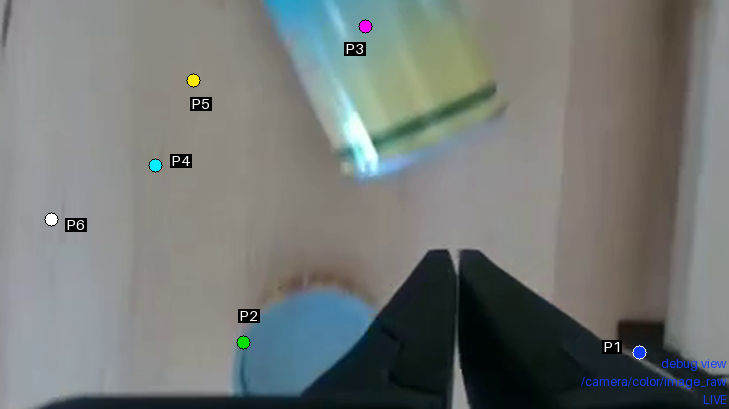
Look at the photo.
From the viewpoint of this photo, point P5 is 237 mm away.
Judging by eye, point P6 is 236 mm from the camera.
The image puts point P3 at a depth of 179 mm.
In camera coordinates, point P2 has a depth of 217 mm.
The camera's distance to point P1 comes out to 247 mm.
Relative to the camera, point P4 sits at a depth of 238 mm.
